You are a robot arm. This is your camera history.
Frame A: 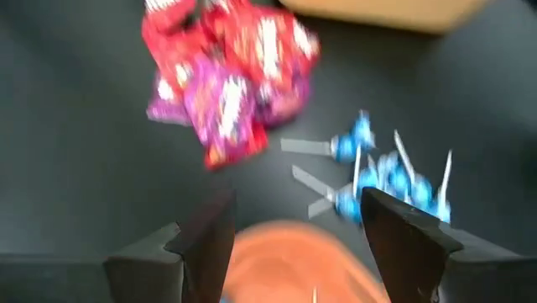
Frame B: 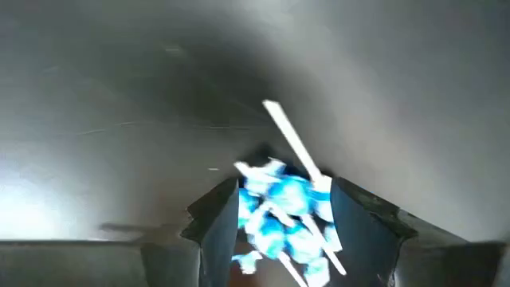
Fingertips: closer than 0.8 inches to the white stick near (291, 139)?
Nope

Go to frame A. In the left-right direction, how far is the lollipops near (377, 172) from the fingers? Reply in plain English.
3.7 inches to the right, roughly.

